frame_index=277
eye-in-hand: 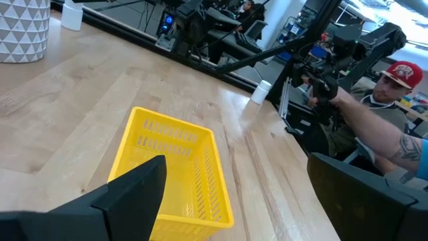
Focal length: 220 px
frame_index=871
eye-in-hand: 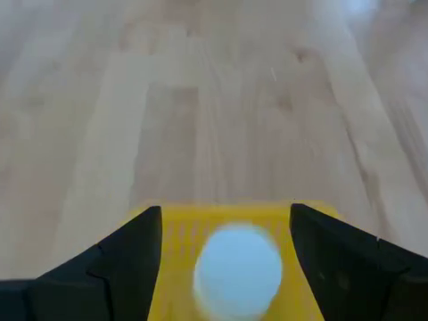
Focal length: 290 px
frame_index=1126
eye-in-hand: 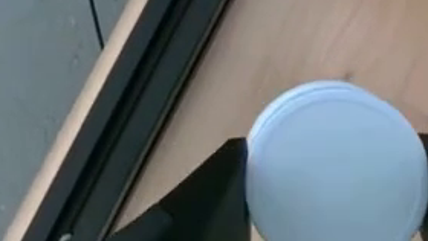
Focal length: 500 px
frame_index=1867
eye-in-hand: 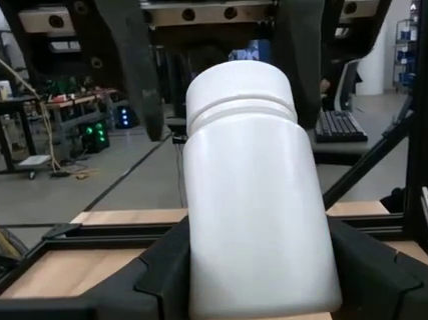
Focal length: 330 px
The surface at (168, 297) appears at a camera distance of 6 cm.
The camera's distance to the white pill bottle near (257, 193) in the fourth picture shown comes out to 8 cm.
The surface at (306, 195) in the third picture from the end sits 23 cm from the camera.
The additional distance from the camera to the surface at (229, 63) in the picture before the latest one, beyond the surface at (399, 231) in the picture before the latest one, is 7 cm.
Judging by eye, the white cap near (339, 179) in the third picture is 9 cm from the camera.
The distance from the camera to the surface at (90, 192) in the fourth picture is 345 cm.
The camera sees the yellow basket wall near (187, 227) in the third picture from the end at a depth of 20 cm.
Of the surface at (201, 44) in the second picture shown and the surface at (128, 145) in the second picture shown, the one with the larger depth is the surface at (201, 44) in the second picture shown.
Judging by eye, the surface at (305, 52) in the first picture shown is 71 cm from the camera.
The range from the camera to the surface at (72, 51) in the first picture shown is 45 cm.
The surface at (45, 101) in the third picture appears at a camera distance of 104 cm.
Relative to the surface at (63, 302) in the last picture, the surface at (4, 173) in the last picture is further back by 418 cm.
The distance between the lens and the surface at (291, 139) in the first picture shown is 59 cm.
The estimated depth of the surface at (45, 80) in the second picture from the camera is 28 cm.
